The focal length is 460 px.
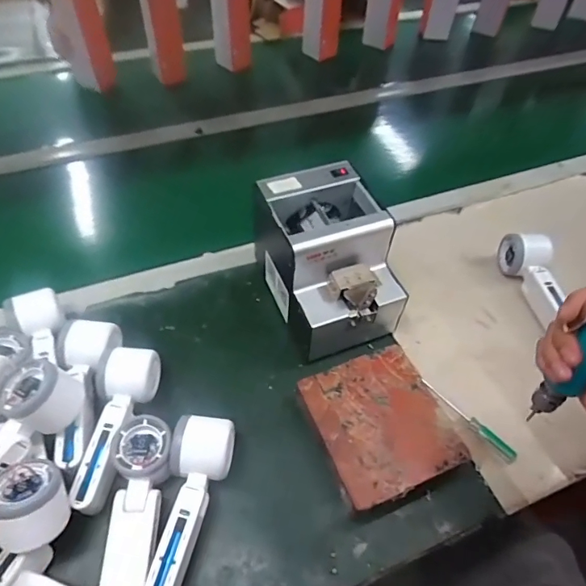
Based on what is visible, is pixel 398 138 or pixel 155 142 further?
pixel 398 138

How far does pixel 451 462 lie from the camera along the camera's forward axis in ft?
1.472

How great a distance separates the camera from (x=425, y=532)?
447 mm

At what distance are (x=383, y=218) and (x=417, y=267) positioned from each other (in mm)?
159

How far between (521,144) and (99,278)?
122.2 cm

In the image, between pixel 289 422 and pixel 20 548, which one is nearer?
pixel 20 548

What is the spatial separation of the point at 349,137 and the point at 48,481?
2.922ft

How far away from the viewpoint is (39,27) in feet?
3.375

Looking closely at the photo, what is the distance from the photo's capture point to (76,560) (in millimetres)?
425

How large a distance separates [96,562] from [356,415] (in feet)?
0.932

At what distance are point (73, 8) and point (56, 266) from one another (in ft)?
1.657

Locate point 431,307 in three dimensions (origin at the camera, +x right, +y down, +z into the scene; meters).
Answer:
(0.181, 0.018, 0.603)

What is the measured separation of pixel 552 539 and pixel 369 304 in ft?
1.231

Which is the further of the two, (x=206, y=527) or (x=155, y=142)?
(x=155, y=142)

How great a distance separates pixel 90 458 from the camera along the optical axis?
1.446ft

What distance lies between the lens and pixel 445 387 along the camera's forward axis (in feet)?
1.772

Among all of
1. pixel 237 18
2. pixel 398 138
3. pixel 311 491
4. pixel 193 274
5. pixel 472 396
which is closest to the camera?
pixel 311 491

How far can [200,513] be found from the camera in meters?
0.427

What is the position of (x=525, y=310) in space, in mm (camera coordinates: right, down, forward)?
(309, 23, 610)

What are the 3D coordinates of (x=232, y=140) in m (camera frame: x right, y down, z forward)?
(-0.119, -0.299, 0.899)

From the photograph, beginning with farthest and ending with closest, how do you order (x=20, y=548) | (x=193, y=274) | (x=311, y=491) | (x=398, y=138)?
(x=398, y=138)
(x=193, y=274)
(x=311, y=491)
(x=20, y=548)

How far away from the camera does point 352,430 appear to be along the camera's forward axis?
466 millimetres

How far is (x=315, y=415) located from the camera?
0.481 meters
